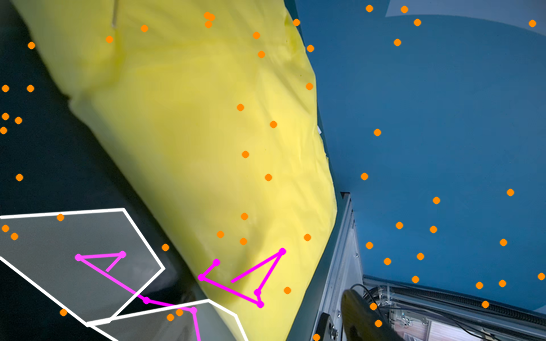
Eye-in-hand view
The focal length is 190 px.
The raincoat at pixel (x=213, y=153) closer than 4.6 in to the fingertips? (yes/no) yes
